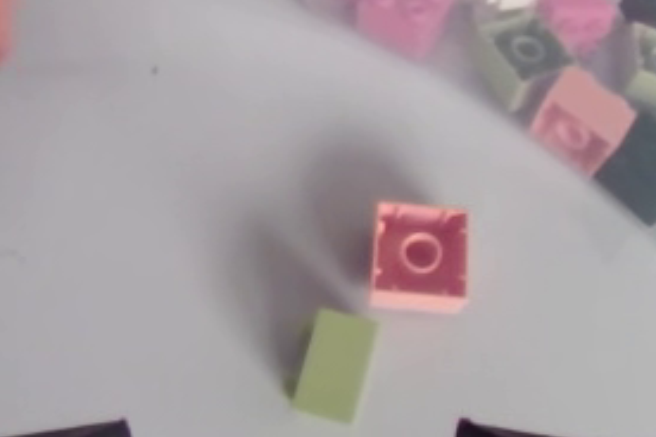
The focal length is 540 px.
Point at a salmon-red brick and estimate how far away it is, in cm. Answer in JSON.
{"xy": [417, 252], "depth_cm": 17.4}
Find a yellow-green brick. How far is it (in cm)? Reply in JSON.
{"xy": [333, 362], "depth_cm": 15.4}
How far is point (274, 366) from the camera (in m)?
0.187
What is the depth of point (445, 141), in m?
0.203
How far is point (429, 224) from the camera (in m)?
0.175
